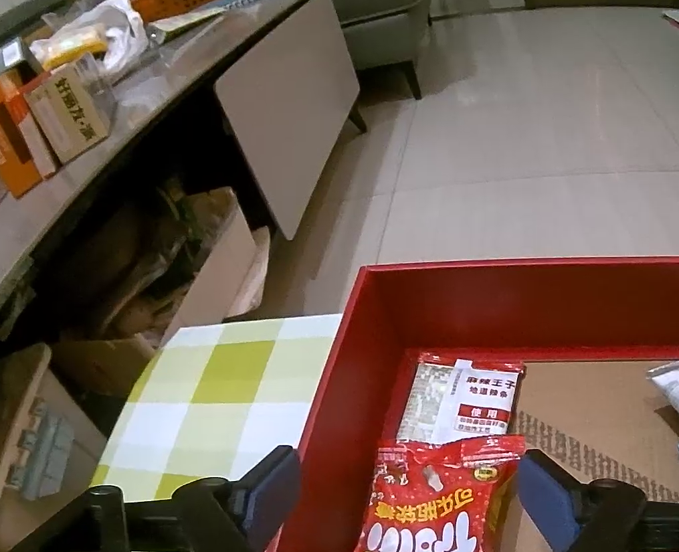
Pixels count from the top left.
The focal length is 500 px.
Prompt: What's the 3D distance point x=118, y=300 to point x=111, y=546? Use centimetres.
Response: 54.1 centimetres.

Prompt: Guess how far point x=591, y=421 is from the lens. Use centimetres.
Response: 22.8 centimetres.

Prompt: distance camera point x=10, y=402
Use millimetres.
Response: 372 millimetres.

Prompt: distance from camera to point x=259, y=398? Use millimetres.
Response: 320 millimetres.

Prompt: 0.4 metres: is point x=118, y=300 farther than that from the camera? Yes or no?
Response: Yes.

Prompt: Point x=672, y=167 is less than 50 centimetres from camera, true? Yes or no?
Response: No.

